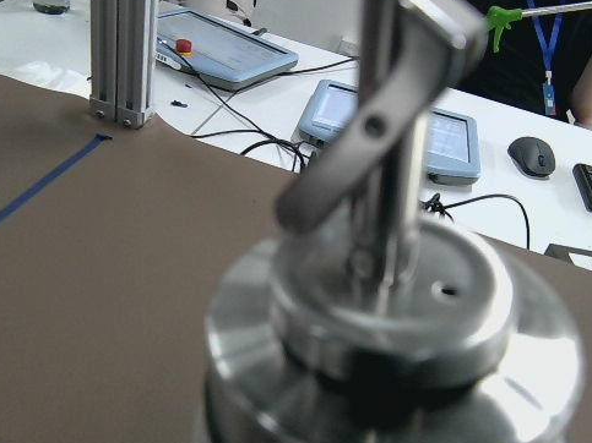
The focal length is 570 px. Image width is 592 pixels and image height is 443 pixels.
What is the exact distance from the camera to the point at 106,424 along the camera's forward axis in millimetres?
366

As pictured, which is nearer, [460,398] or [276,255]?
[460,398]

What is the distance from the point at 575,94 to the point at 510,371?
1627 millimetres

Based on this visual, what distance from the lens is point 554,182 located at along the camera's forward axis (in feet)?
3.211

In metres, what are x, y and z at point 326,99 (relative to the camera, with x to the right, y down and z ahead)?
(0.054, -0.215, 0.995)

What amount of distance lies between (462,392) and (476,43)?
0.083 meters

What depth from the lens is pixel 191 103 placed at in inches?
37.28

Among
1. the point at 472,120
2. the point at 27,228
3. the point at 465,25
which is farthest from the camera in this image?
the point at 472,120

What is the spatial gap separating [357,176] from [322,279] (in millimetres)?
31

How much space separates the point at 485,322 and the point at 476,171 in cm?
79.2

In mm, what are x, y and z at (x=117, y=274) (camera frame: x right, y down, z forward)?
(-148, 44, 470)

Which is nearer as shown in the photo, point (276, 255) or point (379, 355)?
point (379, 355)

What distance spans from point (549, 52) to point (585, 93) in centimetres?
15.3

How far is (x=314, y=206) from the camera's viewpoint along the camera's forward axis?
137mm

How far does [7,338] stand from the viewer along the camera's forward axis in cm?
40.1

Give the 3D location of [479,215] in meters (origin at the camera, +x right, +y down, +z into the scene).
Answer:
(0.273, -0.008, 0.838)

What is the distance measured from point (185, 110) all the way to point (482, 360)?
0.843 meters

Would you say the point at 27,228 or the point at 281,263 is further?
the point at 27,228

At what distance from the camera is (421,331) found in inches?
5.31

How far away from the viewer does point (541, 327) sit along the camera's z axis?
15.5 cm

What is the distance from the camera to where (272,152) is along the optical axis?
848 millimetres

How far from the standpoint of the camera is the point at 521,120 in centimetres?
116.8

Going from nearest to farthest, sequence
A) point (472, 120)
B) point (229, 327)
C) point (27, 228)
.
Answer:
point (229, 327) → point (27, 228) → point (472, 120)
